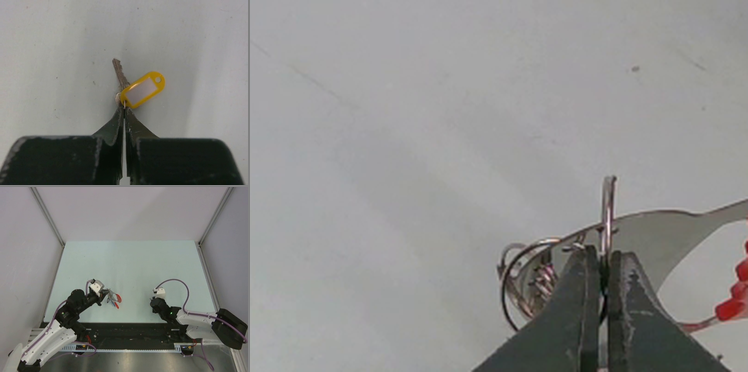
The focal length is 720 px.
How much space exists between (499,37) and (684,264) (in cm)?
17.8

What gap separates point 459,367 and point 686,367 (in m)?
0.275

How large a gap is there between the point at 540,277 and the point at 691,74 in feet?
0.868

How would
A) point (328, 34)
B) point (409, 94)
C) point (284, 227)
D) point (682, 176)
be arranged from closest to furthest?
point (682, 176), point (284, 227), point (409, 94), point (328, 34)

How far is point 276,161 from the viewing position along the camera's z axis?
1.380 feet

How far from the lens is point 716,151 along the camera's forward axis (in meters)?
0.376

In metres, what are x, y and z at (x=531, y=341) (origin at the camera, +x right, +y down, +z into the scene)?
(0.005, 0.021, 0.098)

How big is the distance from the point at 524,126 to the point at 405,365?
14.1 cm

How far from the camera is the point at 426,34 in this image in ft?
1.461

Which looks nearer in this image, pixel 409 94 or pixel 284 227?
pixel 284 227

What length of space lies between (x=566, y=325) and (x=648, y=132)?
29.9 centimetres

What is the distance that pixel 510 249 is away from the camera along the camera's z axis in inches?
14.57

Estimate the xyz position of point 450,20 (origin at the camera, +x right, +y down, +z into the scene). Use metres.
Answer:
(-0.028, -0.100, 0.447)

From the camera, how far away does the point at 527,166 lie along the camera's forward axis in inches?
15.44

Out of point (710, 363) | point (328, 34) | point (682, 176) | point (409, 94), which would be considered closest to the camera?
point (710, 363)

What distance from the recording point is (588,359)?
0.093 m

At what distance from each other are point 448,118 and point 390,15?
0.285 ft

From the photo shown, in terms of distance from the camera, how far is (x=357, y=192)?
0.403 meters

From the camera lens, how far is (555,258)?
6.58 inches

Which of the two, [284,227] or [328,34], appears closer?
[284,227]

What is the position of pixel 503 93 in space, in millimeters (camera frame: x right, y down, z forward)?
(4, -53, 416)

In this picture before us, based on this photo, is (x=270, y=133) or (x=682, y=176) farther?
(x=270, y=133)

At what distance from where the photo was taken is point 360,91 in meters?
0.434
